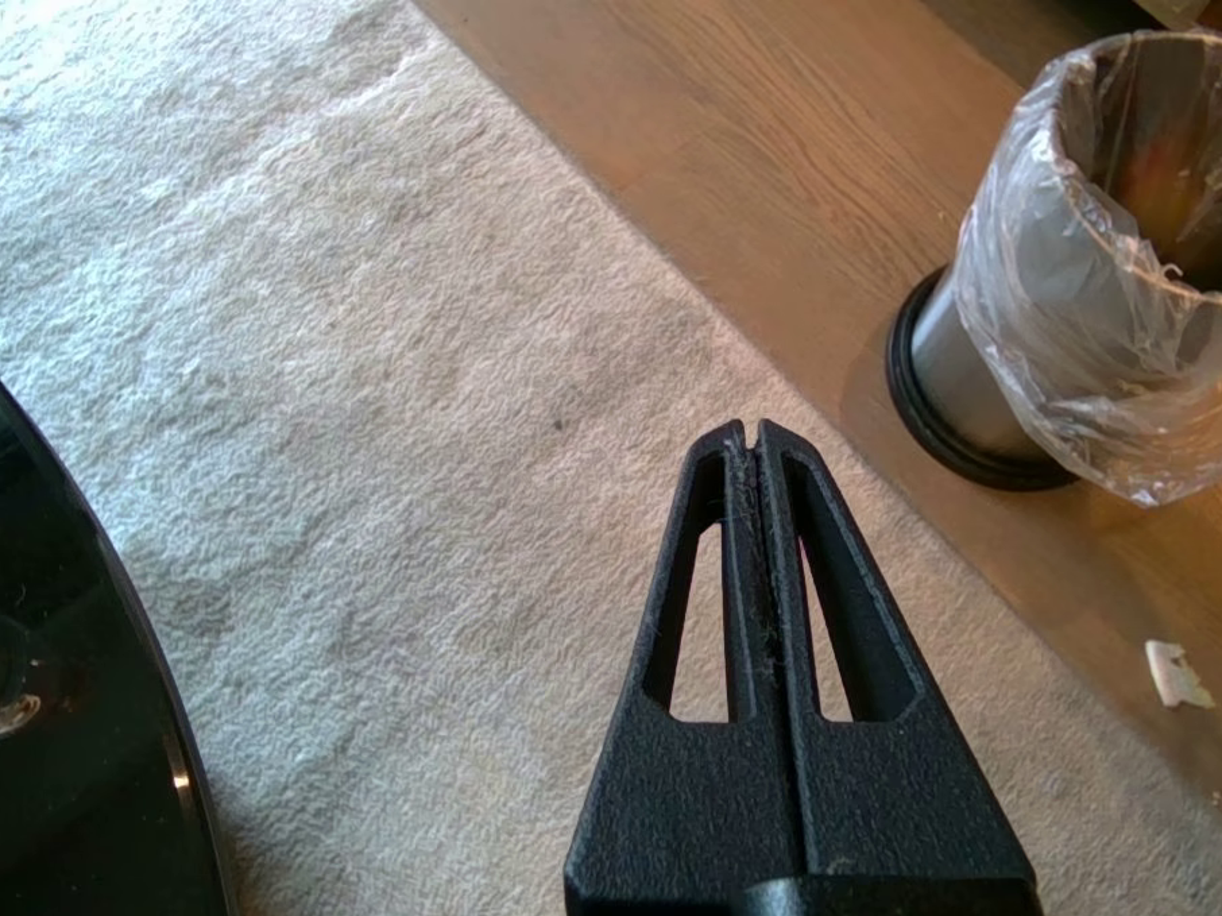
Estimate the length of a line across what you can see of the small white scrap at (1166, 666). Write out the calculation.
Real span ≈ 6.0 cm
Endpoints: (1151, 640), (1189, 703)
Span in the image = √((1189 - 1151)² + (703 - 640)²) = 74 px
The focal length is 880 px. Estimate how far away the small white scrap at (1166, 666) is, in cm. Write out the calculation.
Distance = focal length × real span / span in the image = 880 × 6.0 / 74 = 71.4 cm
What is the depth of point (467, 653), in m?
0.727
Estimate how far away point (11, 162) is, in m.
0.861
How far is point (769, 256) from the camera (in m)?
0.863
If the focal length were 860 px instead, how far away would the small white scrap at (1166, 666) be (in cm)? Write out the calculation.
Distance = focal length × real span / span in the image = 860 × 6.0 / 74 = 69.7 cm
